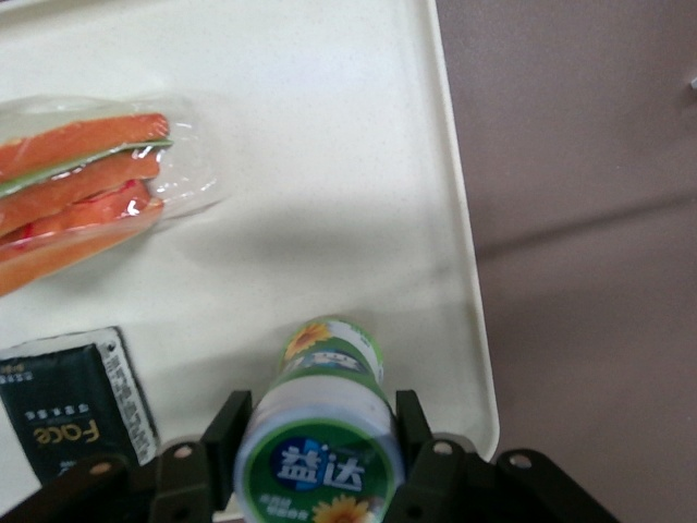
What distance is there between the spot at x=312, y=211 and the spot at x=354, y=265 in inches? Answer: 1.3 inches
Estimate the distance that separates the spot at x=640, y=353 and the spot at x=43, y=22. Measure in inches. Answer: 12.6 inches
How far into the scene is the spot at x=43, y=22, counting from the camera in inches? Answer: 7.1 inches
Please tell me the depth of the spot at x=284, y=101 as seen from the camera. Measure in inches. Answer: 7.4 inches
